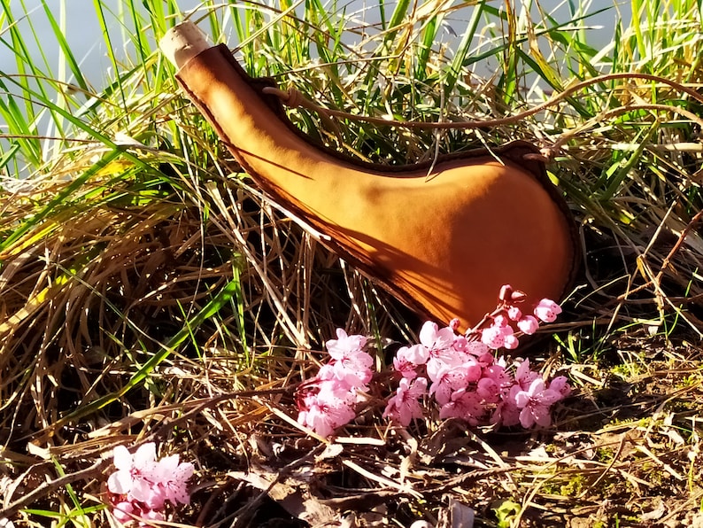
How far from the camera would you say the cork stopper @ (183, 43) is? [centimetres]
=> 53.8
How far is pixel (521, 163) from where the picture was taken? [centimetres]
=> 54.5
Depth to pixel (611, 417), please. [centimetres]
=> 48.3
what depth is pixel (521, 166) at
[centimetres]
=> 54.4
